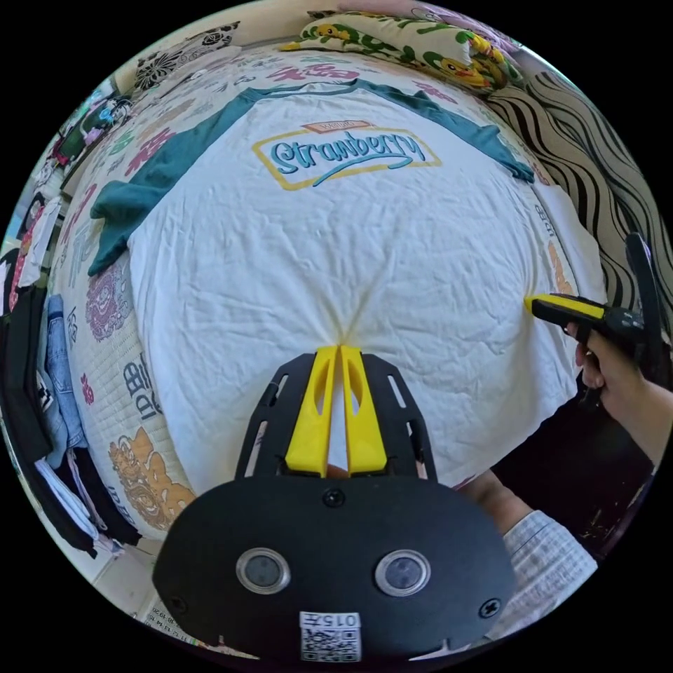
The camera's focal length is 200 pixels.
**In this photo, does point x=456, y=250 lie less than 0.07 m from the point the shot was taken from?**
No

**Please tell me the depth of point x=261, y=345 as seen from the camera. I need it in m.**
0.149

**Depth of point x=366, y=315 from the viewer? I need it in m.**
0.155

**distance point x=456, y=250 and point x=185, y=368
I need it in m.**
0.281

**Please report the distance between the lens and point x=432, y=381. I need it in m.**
0.159

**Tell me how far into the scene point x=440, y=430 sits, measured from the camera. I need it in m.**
0.161

